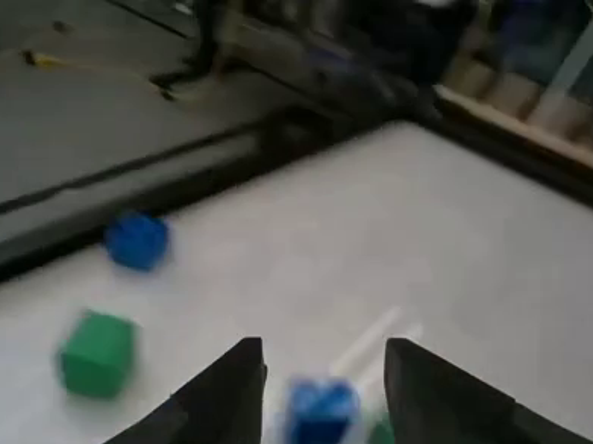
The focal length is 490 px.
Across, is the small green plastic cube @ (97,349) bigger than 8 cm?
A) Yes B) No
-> B)
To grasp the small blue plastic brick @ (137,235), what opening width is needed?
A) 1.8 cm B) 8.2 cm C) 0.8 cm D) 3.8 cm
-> D)
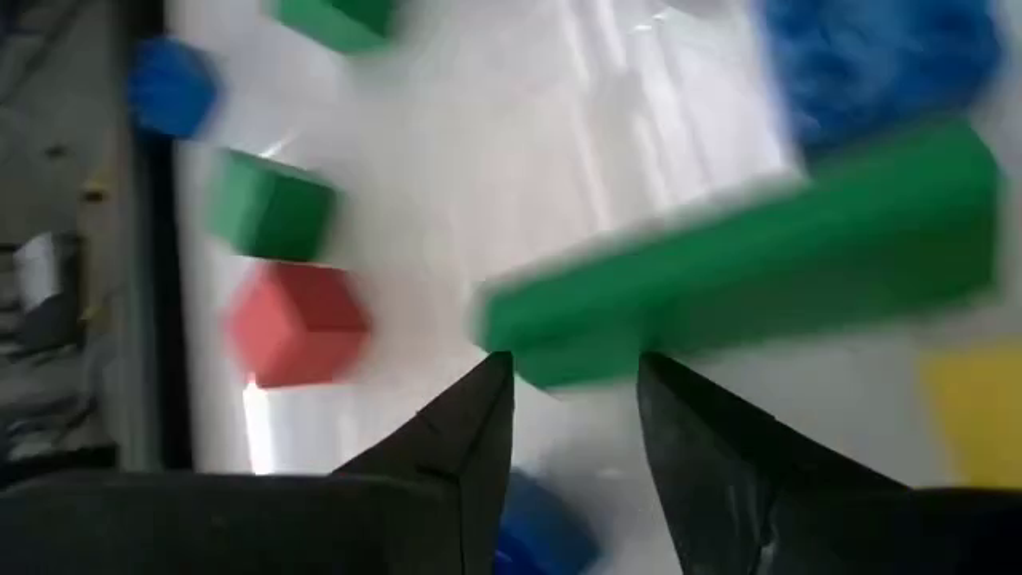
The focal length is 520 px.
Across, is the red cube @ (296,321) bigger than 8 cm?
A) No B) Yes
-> A)
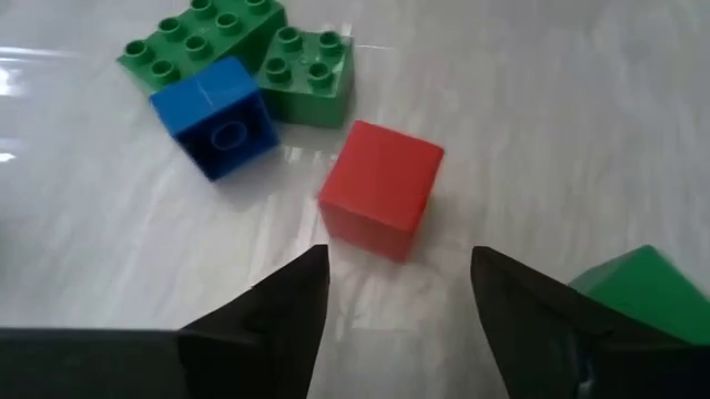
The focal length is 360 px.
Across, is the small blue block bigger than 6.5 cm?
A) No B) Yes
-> A)
